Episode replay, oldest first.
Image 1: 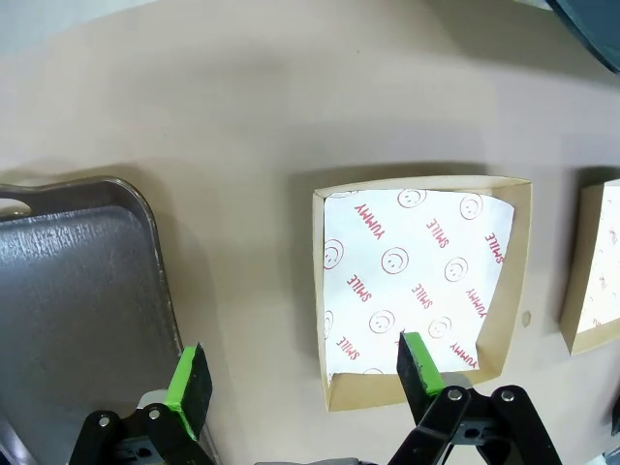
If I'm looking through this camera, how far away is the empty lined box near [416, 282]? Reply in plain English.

Maybe 22.1 cm.

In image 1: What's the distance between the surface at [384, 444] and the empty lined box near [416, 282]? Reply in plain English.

About 15.6 cm, straight-line.

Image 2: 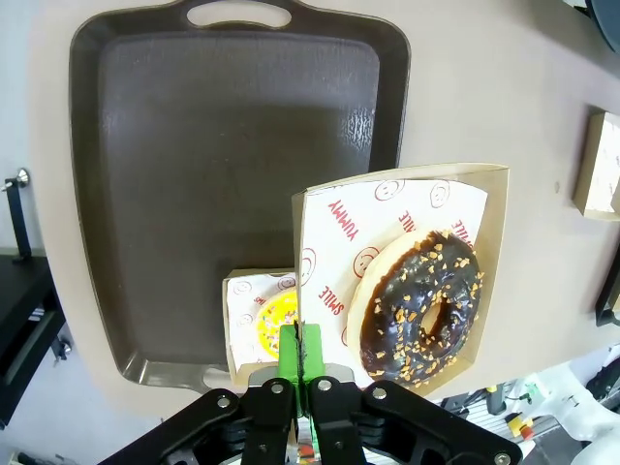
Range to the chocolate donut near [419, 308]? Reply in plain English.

Depth: 16.3 cm.

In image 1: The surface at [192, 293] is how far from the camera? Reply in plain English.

21.2 cm or so.

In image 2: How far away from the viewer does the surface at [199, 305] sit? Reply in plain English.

Close to 35.4 cm.

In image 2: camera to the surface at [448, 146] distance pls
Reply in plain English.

It's 32.7 cm away.

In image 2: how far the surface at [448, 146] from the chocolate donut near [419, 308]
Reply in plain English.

Approximately 22.4 cm.

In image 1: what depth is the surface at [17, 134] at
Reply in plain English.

Its depth is about 17.3 cm.

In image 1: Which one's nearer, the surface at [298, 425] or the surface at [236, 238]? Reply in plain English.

Pretty sure it's the surface at [236, 238].

